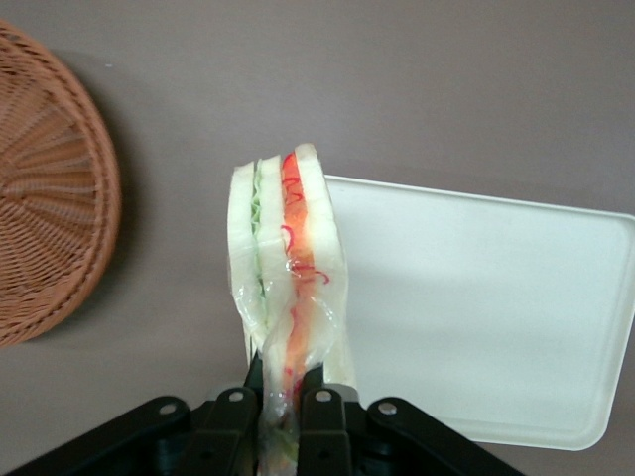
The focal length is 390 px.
(1) pixel (266, 457) or the wrapped sandwich at (289, 268) nearer to camera
Reply in plain English.
Solution: Should be pixel (266, 457).
(2) Please identify which of pixel (243, 209) and pixel (178, 341) is nearest the camera. Reply in plain English.
Solution: It's pixel (243, 209).
(3) Tell me the distance between the camera and pixel (62, 252). Measure in m. Reply in plain English.
Solution: 0.376 m or so.
(4) What depth does the camera see pixel (163, 285) at (m)? Reply in plain English.
Solution: 0.397 m.
(5) How far is pixel (212, 277) from where the picture was taken (m)? Reply in plain English.
Solution: Around 0.397 m.
(6) Tell me the distance between the camera and pixel (137, 242). Measure in m. Reply in plain English.
Solution: Maybe 0.389 m.
